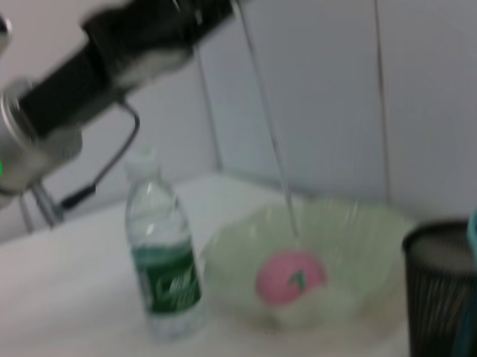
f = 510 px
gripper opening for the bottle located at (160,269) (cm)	5.9
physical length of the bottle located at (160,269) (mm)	179
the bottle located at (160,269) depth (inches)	18.3
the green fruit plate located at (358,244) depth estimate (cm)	56.4
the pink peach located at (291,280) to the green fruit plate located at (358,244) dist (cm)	13.5
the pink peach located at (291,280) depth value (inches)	18.3
